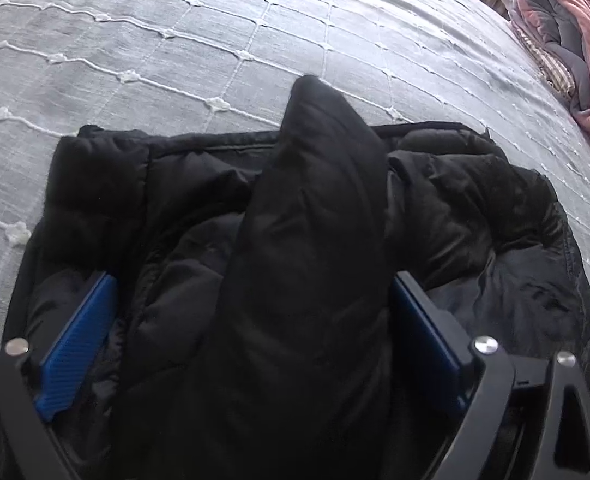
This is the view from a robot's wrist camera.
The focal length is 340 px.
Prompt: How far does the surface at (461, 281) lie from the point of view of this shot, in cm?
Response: About 19.0 cm from the camera.

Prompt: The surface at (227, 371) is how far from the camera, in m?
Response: 0.082 m from the camera.

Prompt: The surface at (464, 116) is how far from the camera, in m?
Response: Looks like 0.346 m.

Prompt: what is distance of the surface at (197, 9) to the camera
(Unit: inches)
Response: Estimated at 10.7 in.

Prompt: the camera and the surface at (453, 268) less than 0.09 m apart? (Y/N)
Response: N

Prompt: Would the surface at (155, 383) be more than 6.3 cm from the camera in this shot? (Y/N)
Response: Y

